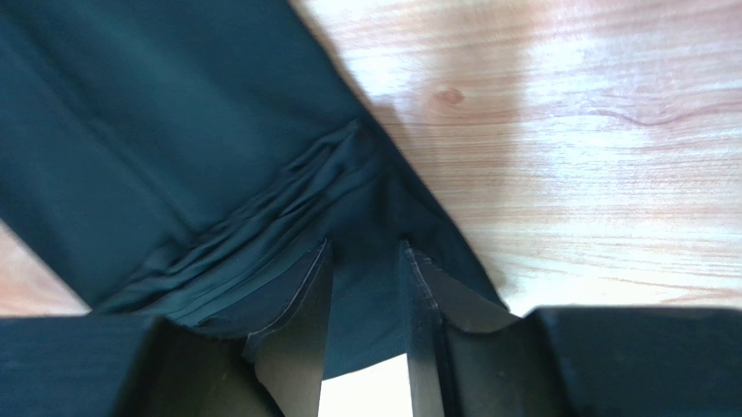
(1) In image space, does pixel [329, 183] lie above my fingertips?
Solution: Yes.
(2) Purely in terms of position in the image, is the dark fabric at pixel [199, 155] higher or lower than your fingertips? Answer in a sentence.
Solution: In the image, the dark fabric at pixel [199, 155] appears higher than the fingertips.
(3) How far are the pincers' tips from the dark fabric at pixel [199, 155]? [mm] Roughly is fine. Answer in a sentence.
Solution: The distance from the fingertips to the dark fabric at pixel [199, 155] is 87 mm.
